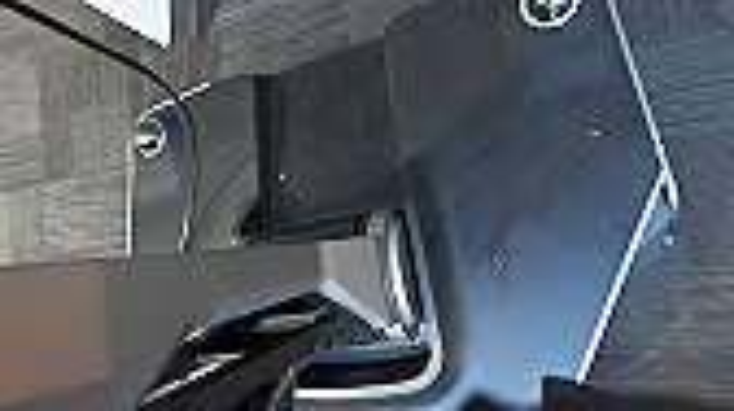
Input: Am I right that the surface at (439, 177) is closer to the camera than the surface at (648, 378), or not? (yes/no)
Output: yes
